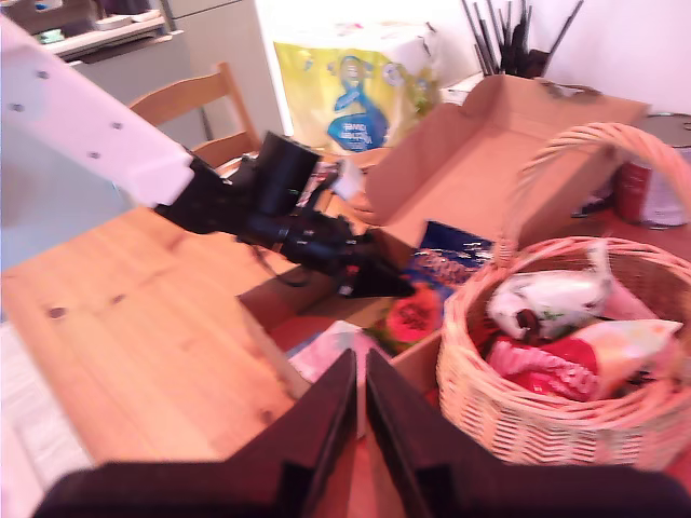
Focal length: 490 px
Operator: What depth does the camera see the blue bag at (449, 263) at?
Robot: 51.0 centimetres
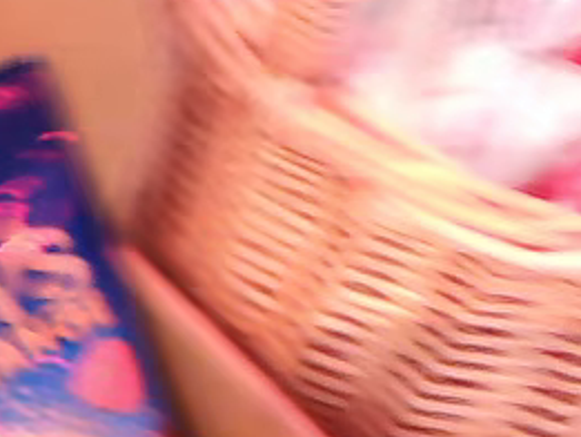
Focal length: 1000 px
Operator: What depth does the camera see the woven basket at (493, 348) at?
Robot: 24.0 centimetres
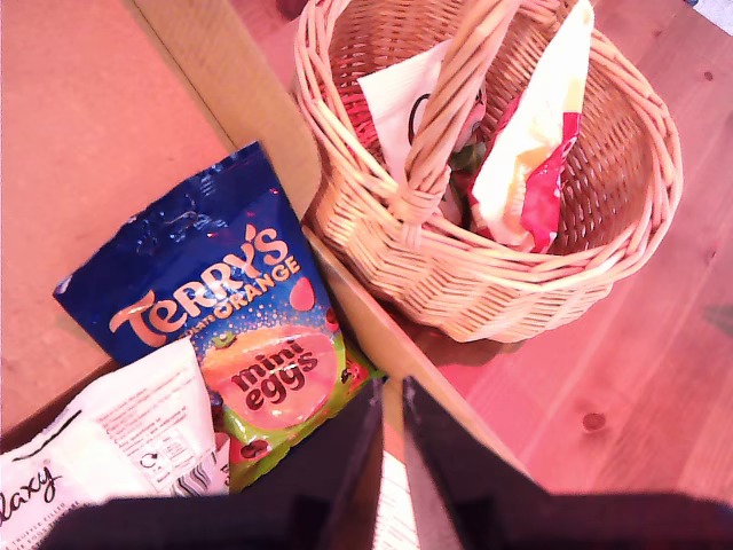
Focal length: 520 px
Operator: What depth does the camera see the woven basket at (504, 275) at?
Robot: 23.0 centimetres
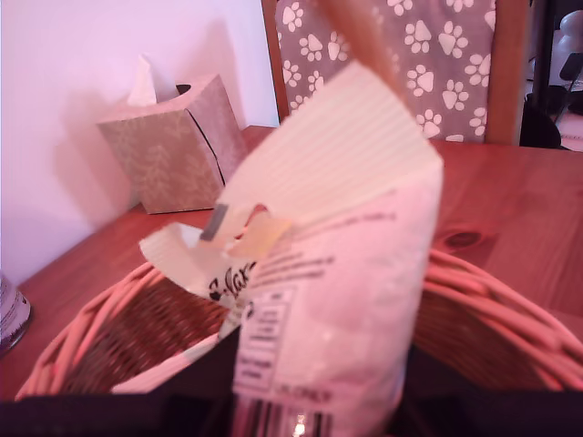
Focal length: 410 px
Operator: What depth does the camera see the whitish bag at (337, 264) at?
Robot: 7.6 centimetres
